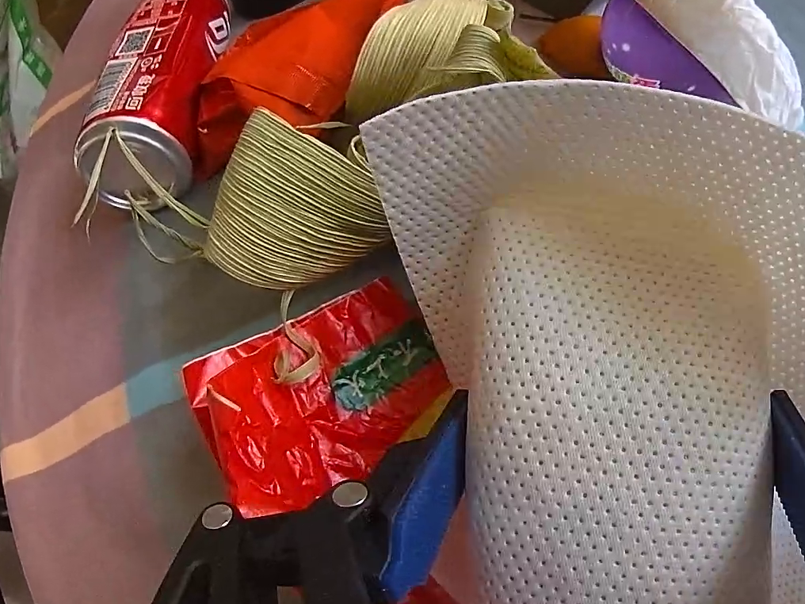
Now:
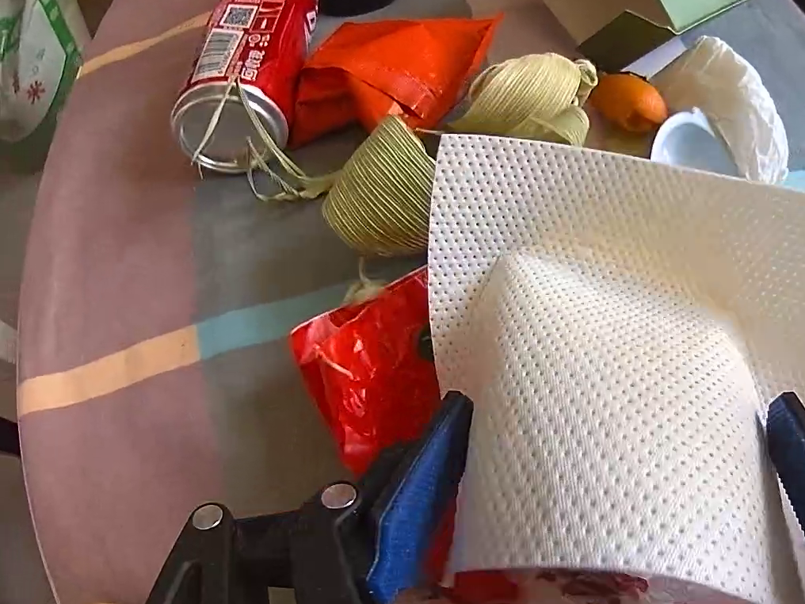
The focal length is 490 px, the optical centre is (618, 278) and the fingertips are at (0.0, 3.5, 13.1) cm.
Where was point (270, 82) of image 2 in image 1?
[159, 107]
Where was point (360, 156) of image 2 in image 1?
[232, 169]
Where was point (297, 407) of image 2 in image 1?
[207, 466]
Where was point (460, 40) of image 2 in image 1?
[361, 13]
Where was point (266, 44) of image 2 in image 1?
[158, 66]
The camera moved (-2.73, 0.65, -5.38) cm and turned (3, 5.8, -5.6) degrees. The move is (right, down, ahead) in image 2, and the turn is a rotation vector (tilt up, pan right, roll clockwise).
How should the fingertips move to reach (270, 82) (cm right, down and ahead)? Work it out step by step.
In image 1: (159, 107)
Lens distortion: too large to triangulate
Depth by eye ≈ 14.4 cm
Right of the camera ≈ -13.6 cm
Down from the camera ≈ -7.7 cm
From the fingertips = (right, down, depth) − fingertips = (-13.6, -7.7, 14.4) − (0.0, 3.5, 13.1) = (-13.6, -11.2, 1.3) cm
Between the fingers? no
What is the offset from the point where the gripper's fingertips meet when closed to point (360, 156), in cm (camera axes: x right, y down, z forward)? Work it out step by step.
In image 1: (232, 169)
Lens distortion: too large to triangulate
Depth by eye ≈ 14.0 cm
Right of the camera ≈ -8.4 cm
Down from the camera ≈ -4.0 cm
From the fingertips = (right, down, depth) − fingertips = (-8.4, -4.0, 14.0) − (0.0, 3.5, 13.1) = (-8.4, -7.5, 0.9) cm
Between the fingers? no
